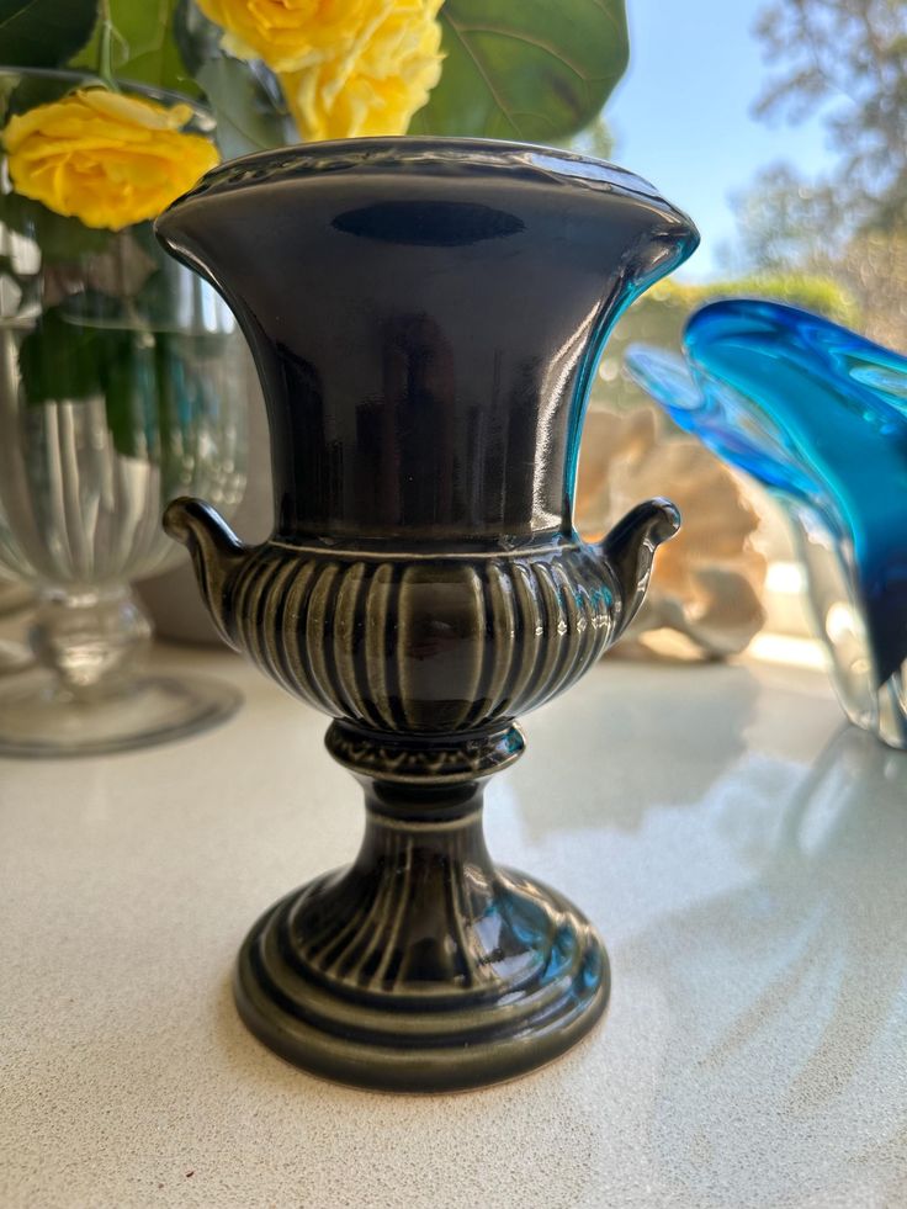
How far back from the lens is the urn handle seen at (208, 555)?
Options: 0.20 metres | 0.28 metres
0.28 metres
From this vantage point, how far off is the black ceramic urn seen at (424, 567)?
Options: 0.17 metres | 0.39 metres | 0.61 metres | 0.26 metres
0.26 metres
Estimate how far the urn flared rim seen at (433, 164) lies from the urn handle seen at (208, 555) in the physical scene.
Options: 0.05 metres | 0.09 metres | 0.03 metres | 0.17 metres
0.09 metres
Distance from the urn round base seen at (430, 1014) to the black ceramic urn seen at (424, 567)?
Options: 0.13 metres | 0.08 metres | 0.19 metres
0.08 metres
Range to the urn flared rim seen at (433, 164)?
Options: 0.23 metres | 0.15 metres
0.23 metres
